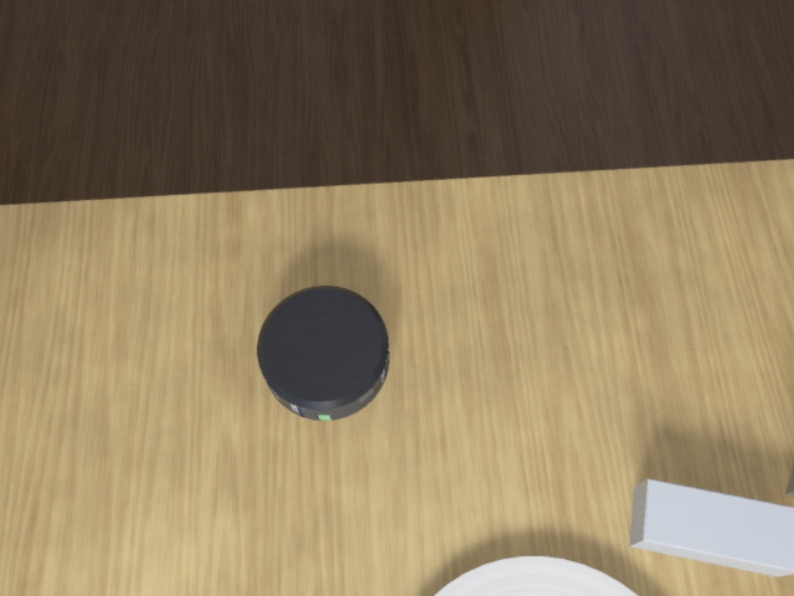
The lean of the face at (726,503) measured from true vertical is 90 deg.
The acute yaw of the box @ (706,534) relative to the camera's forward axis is 77 deg.
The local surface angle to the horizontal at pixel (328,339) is 0 deg.
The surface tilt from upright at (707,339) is 90 deg.
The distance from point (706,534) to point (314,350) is 25.8 cm.
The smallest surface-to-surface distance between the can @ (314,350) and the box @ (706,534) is 17.3 cm.
